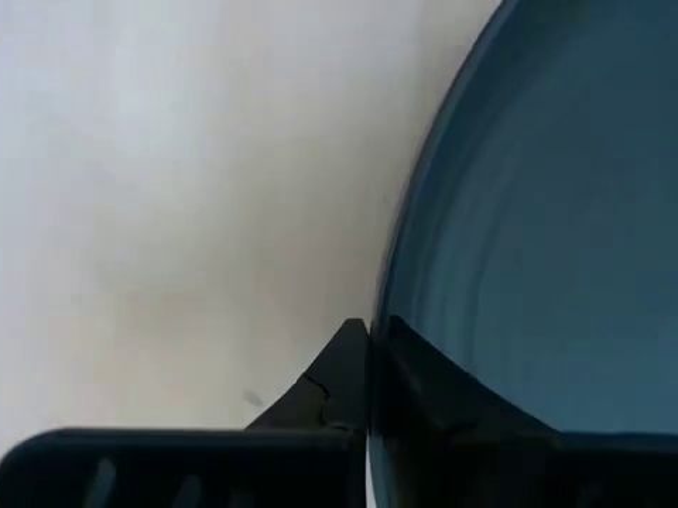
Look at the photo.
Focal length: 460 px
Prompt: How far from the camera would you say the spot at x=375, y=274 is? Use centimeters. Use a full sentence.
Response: The spot at x=375, y=274 has a depth from the camera of 15.7 centimeters.

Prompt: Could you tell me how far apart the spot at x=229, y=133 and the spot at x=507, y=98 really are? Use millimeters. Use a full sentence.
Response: Between the spot at x=229, y=133 and the spot at x=507, y=98, the distance is 83 millimeters.

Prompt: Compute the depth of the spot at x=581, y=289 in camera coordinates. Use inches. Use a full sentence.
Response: The camera sees the spot at x=581, y=289 at a depth of 5.2 inches.

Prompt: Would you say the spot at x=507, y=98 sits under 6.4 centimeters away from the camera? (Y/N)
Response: N.

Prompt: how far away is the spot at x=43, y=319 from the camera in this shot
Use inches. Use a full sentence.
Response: The depth of the spot at x=43, y=319 is 5.7 inches.

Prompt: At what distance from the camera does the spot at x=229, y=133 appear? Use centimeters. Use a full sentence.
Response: From the lens, the spot at x=229, y=133 is about 14.5 centimeters away.

